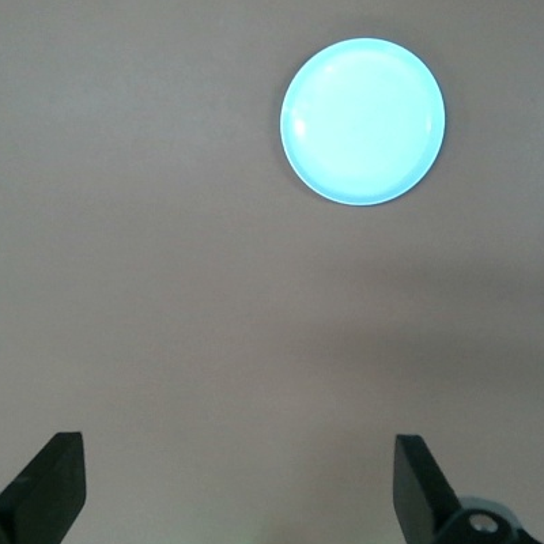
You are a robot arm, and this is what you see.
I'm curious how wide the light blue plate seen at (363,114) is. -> Best guess: 18.6 cm.
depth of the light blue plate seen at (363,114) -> It's about 61.1 cm away.
